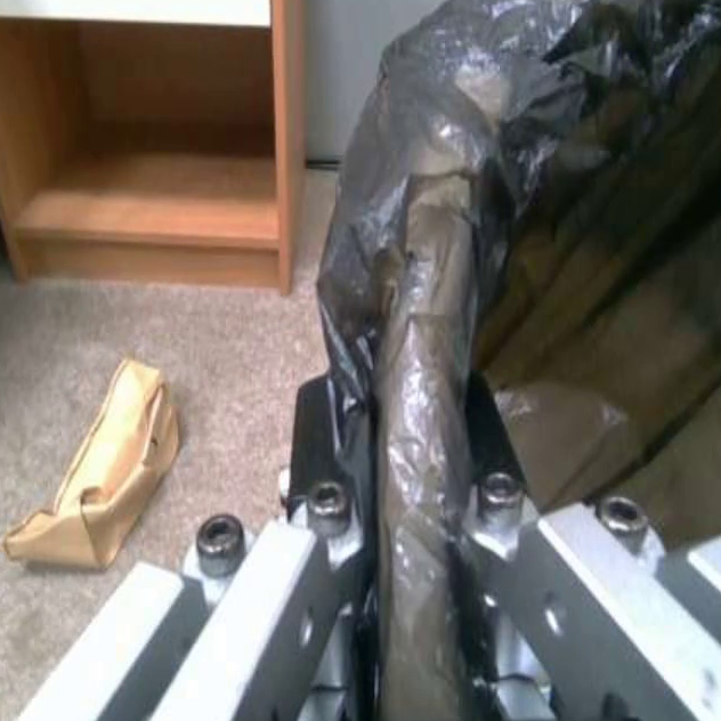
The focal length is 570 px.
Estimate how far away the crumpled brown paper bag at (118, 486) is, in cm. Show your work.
True span ≈ 7.8 cm
Edges: (75, 457), (147, 505)
Span in pixels = sqrt((147 - 75)^2 + (505 - 457)^2) = 87 px
Distance = focal length * true span / span in pixels = 570 * 7.8 / 87 = 51.1 cm
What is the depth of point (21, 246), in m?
0.78
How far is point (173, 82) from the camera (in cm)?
95.7
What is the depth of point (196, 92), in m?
0.96
